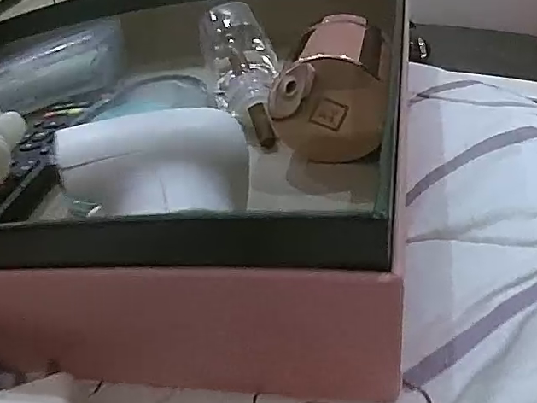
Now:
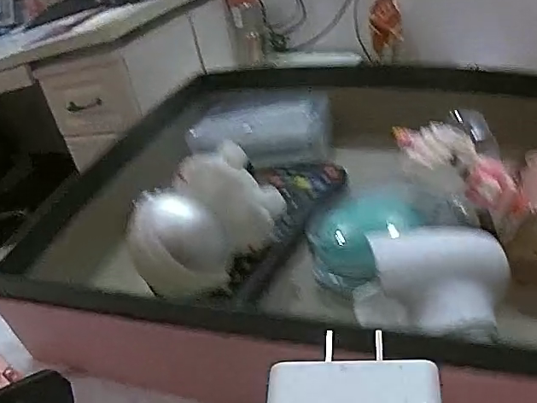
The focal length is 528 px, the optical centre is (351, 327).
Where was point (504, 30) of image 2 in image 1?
out of view
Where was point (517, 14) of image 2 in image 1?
out of view
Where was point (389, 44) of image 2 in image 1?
out of view
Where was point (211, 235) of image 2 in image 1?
out of view
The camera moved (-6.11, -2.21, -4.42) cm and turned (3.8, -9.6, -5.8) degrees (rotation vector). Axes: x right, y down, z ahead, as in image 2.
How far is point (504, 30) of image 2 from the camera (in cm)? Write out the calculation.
Match in image 1: out of view, so can't triangulate
Depth by eye ≈ 108.5 cm
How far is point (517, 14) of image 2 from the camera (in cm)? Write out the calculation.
Match in image 1: out of view, so can't triangulate
Depth by eye ≈ 104.4 cm
